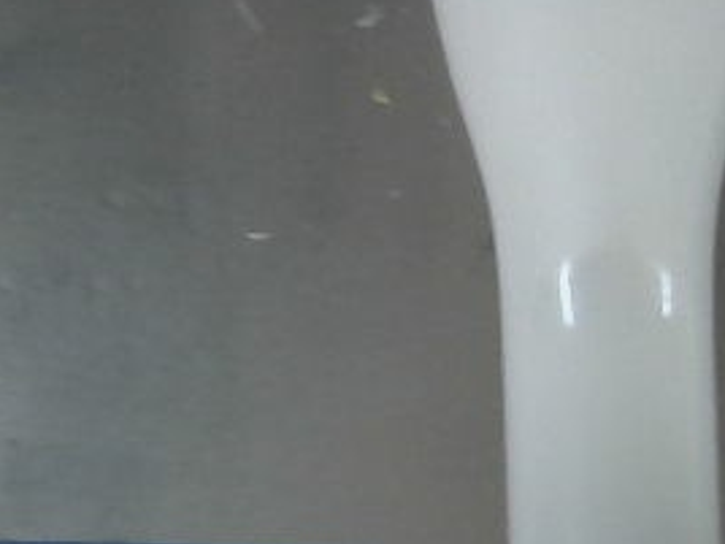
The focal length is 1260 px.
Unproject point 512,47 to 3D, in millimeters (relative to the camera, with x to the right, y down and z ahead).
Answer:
(15, -23, 128)

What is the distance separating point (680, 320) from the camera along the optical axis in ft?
0.415

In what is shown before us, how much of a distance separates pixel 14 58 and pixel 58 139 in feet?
0.050

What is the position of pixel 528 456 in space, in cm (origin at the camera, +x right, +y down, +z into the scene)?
(1.7, 1.9, 13.1)

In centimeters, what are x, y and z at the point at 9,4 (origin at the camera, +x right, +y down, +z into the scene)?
(-6.0, -4.6, 23.0)

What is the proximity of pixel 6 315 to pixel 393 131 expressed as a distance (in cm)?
8.0

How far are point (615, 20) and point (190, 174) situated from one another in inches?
4.78

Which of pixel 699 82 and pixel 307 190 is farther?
pixel 307 190

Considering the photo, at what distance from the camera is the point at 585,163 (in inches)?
4.97

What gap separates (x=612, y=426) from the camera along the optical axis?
0.126 meters

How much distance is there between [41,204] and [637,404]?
143 mm

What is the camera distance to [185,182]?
0.764 feet

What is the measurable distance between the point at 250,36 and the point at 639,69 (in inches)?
4.45

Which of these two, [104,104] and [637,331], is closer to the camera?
[637,331]

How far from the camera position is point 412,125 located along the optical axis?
0.225 m

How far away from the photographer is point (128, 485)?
24.7 cm

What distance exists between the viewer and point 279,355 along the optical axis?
237 millimetres

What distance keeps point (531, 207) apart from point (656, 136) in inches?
0.57

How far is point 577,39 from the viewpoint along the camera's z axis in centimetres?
12.5

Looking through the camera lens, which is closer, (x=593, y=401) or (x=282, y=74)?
(x=593, y=401)

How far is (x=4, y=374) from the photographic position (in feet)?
0.804
